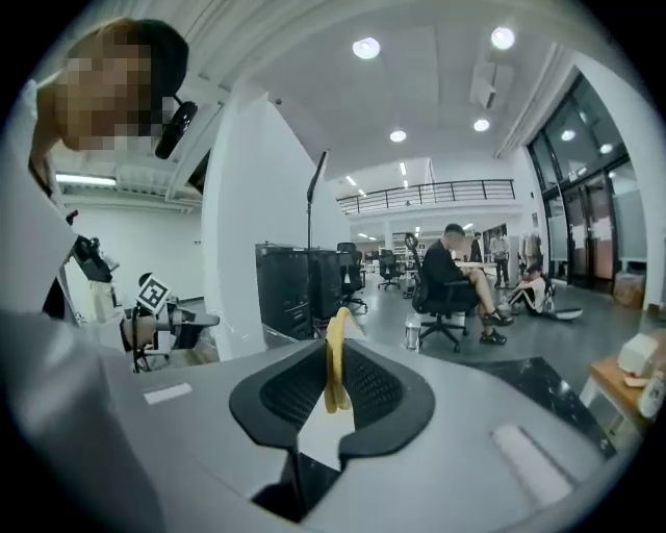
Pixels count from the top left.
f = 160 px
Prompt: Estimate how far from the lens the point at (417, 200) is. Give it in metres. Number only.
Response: 5.7

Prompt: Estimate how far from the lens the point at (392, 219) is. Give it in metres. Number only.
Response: 5.9

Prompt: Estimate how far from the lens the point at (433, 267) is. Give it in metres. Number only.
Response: 1.3

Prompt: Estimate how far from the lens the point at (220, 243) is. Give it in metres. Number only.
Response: 0.7

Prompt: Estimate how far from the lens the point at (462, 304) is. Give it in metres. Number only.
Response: 1.2

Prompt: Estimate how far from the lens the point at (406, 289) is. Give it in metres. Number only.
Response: 4.0

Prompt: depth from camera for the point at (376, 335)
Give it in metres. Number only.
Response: 1.8

